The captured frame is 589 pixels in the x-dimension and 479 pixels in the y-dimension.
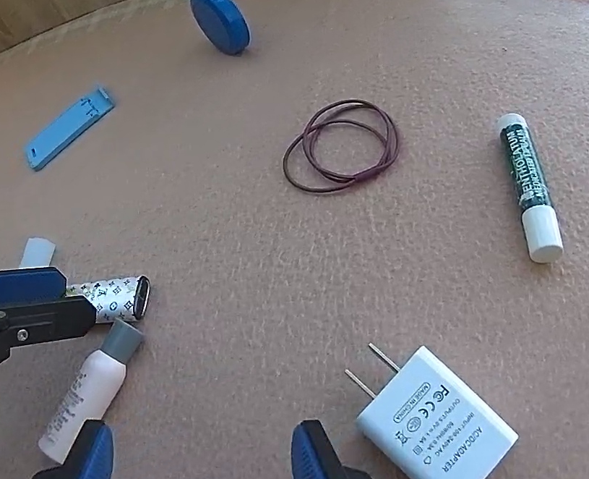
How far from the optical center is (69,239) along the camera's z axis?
24.2cm

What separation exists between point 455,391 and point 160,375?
0.125 m

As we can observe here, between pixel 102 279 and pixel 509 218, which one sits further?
pixel 102 279

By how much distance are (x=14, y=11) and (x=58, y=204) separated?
0.344 m

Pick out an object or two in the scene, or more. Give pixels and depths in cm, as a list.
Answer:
- white plug charger (436, 429): 12.8 cm
- bottle (89, 386): 17.3 cm
- tube (115, 299): 19.6 cm

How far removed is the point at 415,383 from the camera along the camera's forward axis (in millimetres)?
137

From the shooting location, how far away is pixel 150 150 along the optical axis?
0.258 metres

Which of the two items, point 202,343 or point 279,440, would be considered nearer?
point 279,440

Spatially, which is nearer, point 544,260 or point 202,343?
point 544,260

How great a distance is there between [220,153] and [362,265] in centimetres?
10.4

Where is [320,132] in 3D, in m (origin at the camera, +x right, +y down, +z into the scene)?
(0.015, -0.056, 0.230)

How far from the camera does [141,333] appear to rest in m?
0.188

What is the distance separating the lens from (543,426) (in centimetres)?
13.7

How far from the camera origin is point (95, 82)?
12.77 inches

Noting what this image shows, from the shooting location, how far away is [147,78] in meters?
0.302

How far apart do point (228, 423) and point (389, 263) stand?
94 millimetres

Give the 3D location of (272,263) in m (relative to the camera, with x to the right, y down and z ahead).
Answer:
(-0.010, 0.011, 0.198)

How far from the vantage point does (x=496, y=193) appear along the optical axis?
0.189 metres
